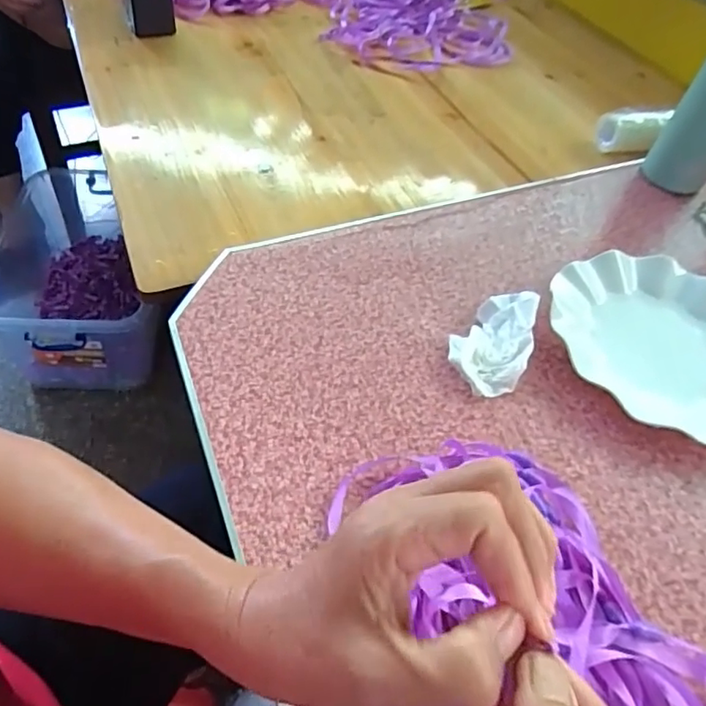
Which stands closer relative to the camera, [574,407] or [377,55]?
[574,407]

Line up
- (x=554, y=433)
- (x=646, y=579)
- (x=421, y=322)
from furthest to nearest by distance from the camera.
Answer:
(x=421, y=322)
(x=554, y=433)
(x=646, y=579)

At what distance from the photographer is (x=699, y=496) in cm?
43.5

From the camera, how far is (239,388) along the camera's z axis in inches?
16.99

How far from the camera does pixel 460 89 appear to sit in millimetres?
812

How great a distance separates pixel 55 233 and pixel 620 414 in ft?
4.34

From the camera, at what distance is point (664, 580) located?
398 mm

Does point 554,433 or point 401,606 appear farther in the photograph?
point 554,433

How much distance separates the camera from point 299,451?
1.343 ft

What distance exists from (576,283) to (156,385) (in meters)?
0.95

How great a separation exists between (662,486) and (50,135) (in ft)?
4.56

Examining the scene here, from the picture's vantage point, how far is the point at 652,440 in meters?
0.45

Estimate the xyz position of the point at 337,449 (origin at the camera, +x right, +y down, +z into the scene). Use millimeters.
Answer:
(-13, 67, 414)

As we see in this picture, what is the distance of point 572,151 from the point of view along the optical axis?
28.82 inches

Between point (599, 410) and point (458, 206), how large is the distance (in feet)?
0.79

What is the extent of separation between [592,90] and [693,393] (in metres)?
0.56

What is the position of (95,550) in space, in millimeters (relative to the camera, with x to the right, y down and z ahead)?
(-127, 96, 281)

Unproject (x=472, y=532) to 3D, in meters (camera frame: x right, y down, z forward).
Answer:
(0.042, 0.063, 0.219)

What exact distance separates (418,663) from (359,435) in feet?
0.72

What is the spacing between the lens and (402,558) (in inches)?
8.66

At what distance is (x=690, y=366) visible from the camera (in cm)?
48.5

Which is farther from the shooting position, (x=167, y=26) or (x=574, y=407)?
(x=167, y=26)

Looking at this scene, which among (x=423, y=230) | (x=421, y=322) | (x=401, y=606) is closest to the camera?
(x=401, y=606)
